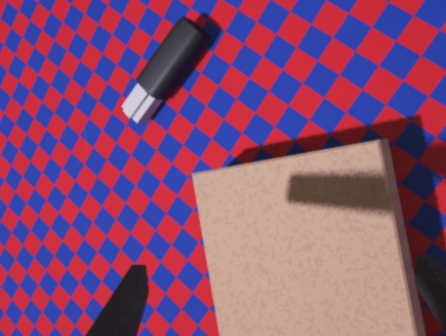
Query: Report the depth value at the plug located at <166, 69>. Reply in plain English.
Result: The camera is separated from the plug located at <166, 69> by 18.5 centimeters.
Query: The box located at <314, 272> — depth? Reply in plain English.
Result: The depth of the box located at <314, 272> is 14.8 centimeters.
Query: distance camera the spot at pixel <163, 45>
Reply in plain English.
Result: The distance between the lens and the spot at pixel <163, 45> is 18.5 centimeters.
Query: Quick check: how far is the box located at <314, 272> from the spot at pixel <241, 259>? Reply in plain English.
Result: The distance of the box located at <314, 272> from the spot at pixel <241, 259> is about 2.7 centimeters.
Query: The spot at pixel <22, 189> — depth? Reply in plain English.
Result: The distance from the camera to the spot at pixel <22, 189> is 24.7 centimeters.
